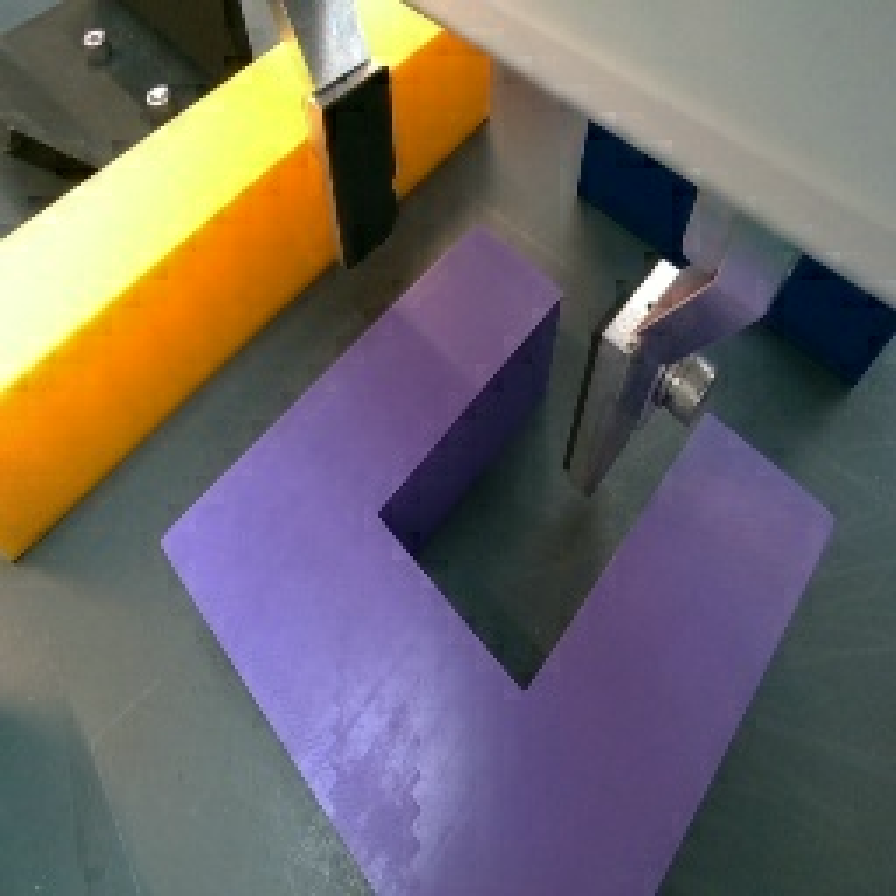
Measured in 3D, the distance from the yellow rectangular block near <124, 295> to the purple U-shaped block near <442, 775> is 0.114 m.
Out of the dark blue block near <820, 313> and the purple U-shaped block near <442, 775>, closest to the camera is the purple U-shaped block.
